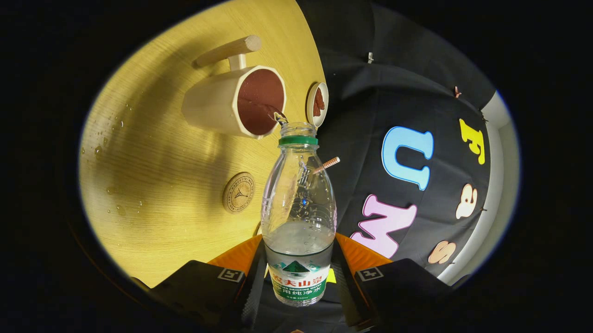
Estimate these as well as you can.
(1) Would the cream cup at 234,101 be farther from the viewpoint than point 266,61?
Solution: No
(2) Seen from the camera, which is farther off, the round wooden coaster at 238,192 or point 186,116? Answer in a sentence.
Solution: My answer is the round wooden coaster at 238,192.
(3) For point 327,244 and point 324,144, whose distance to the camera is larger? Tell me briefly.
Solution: Point 324,144, by depth.
